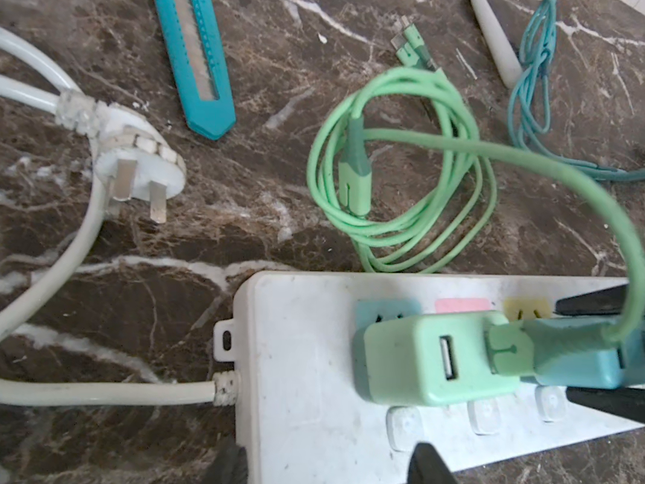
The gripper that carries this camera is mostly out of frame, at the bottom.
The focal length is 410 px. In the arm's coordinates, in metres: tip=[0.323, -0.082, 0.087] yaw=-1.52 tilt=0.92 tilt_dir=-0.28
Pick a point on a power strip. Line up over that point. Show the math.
Power strip: at (328, 445)
Spot straight below the gripper: (262, 456)
Gap right in the image ≈ 0.024 m
Gap up in the image ≈ 0.002 m
Image right, in the arm's axes = (cos(yaw), sin(yaw)) = (cos(-1.52), sin(-1.52)) = (0.051, -0.999)
Image up, in the arm's axes = (-sin(yaw), cos(yaw)) = (0.999, 0.051)
Move = gap right × image right + gap up × image up = 0.024 × (0.051, -0.999) + 0.002 × (0.999, 0.051) = (0.003, -0.024) m
Target = tip + move = (0.323, -0.082) + (0.003, -0.024) = (0.326, -0.106) m
Length of the move = √(0.003² + (-0.024)²) = 0.024 m
Lined up to begin with (within 0.02 m)? 0.024 ≥ 0.02, so no
